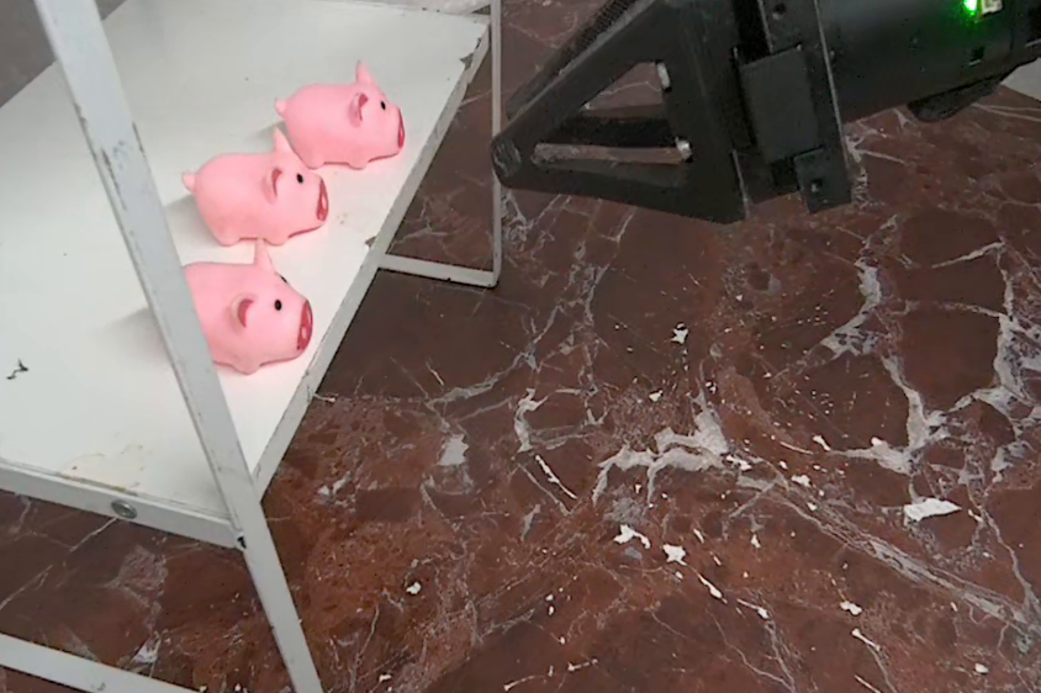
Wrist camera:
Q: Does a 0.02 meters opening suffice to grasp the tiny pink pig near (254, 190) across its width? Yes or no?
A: No
